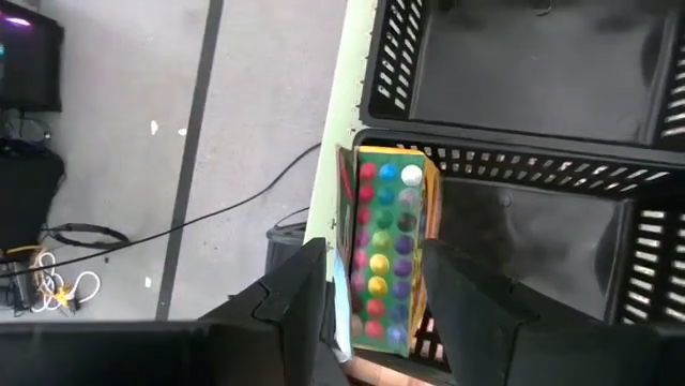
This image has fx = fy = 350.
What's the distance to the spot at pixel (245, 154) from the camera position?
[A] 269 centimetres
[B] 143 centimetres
[B]
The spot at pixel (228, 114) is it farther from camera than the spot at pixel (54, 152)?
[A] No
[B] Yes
[A]
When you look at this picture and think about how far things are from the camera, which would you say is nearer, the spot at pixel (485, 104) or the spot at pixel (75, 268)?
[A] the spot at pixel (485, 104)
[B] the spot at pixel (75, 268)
[A]
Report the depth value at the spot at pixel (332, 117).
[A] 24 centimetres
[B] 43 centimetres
[A]
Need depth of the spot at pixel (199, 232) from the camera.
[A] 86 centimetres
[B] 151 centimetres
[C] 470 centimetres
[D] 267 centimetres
[B]
